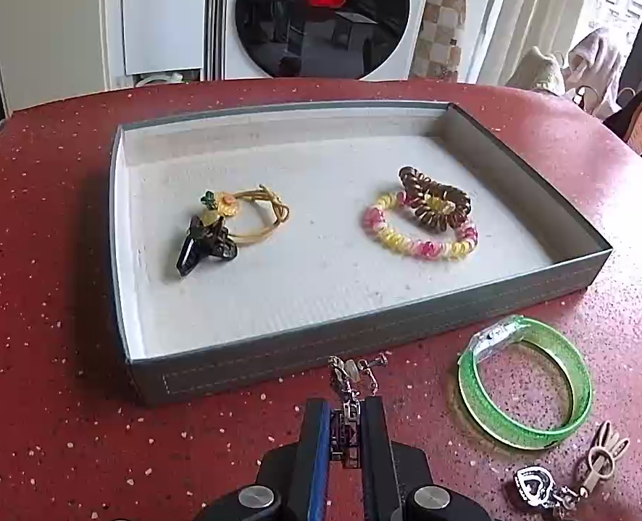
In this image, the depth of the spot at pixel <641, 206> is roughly 38.4 cm.
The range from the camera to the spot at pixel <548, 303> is 25.8 cm.
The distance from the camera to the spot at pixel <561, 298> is 26.4 cm.
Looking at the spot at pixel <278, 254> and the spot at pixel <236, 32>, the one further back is the spot at pixel <236, 32>.
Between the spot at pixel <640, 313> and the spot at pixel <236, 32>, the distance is 116.4 cm.
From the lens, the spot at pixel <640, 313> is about 26.3 cm away.
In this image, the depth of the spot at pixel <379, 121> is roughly 37.5 cm.
